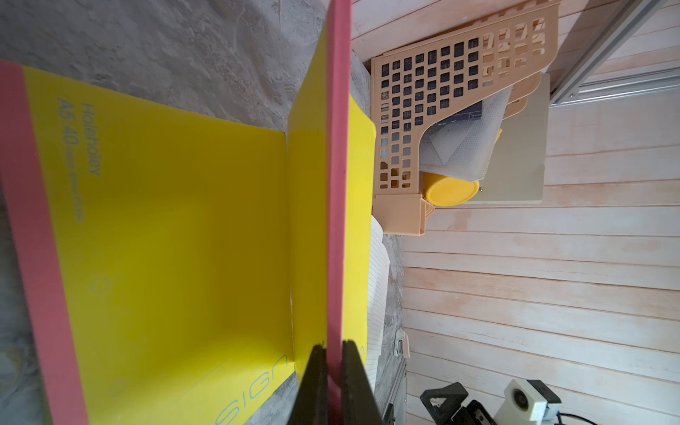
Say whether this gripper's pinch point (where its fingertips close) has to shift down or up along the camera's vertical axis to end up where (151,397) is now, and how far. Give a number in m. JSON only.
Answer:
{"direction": "down", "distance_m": 0.037}

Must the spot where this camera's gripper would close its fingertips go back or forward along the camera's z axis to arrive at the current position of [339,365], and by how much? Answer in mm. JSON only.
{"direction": "back", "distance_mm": 20}

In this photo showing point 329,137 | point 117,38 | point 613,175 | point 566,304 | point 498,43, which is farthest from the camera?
point 566,304

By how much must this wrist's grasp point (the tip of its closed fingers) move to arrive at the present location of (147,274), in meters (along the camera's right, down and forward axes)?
(-0.094, -0.024, 0.024)

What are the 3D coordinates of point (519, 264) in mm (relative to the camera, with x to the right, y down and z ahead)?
(527, 124, 674)

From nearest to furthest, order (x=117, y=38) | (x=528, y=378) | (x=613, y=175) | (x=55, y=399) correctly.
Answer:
(x=55, y=399)
(x=117, y=38)
(x=613, y=175)
(x=528, y=378)

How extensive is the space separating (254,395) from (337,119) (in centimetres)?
20.7

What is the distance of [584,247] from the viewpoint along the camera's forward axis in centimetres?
61.1

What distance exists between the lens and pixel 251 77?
7.68 inches

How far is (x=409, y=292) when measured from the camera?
2.657 ft

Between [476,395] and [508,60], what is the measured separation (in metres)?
0.85

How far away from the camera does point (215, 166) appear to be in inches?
5.88

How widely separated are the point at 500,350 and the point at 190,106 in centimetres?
91.3

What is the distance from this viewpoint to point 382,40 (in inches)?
16.34

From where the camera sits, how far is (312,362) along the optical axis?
8.0 cm

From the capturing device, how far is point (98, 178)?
10.4 cm

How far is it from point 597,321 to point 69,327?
0.96m

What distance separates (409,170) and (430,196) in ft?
0.26

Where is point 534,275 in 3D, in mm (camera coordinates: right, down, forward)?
(559, 149, 659)

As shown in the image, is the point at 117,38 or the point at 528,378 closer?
the point at 117,38

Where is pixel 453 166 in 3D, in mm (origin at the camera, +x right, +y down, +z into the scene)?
(210, -84, 416)

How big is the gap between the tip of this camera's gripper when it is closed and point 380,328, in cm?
47.3

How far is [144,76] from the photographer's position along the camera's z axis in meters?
0.13

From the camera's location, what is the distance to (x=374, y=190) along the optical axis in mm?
456

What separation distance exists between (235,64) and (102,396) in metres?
0.20

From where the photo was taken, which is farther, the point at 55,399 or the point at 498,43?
the point at 498,43

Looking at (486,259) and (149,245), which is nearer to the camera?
(149,245)
